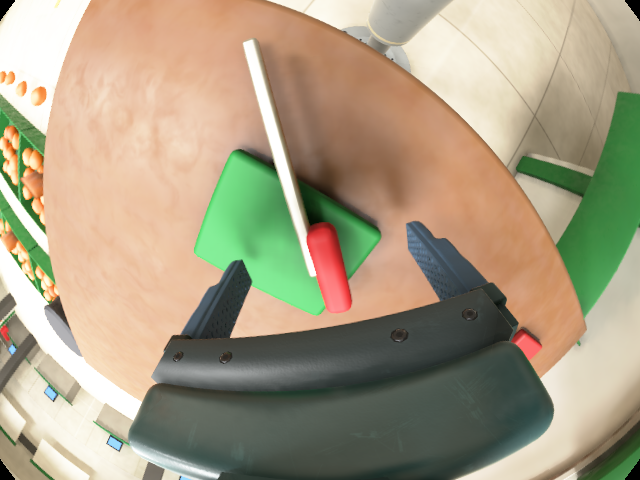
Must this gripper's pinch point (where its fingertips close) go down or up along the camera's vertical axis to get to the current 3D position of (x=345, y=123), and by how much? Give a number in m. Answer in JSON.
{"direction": "up", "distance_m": 0.093}

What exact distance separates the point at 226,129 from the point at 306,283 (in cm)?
13.9

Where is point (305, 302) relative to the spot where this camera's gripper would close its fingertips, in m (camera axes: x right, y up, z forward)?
(-0.016, -0.045, 0.047)

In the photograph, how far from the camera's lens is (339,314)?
9.00 inches

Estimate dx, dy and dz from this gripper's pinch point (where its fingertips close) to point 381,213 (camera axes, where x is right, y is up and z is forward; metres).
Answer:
(0.046, 0.031, 0.030)

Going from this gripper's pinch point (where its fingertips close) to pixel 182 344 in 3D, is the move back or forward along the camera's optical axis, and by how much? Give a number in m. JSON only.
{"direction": "back", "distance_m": 0.084}

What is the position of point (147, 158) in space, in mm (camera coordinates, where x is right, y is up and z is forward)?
(-155, 73, 161)

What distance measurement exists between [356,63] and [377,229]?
0.416 ft

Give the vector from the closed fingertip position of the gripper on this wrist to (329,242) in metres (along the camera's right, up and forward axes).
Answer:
(0.003, 0.008, -0.002)

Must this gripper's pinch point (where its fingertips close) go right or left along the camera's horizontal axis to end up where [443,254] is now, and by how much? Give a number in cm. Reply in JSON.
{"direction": "right", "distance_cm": 5.5}

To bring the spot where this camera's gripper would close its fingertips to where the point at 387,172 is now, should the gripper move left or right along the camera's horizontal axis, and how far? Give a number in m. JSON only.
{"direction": "right", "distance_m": 0.049}

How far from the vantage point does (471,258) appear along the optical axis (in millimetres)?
200

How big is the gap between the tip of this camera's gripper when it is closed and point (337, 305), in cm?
4.6

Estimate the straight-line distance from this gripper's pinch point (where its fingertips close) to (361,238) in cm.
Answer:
3.6

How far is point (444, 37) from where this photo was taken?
0.65 metres

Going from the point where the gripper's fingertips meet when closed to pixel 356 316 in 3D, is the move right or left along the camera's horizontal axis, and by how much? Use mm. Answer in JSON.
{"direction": "right", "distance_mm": 35}

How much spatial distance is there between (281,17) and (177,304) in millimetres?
300

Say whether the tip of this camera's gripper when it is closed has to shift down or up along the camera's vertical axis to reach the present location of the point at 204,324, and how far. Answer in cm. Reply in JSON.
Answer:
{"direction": "down", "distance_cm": 3.1}

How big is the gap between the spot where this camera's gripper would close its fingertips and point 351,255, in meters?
0.03

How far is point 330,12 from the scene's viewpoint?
635 mm
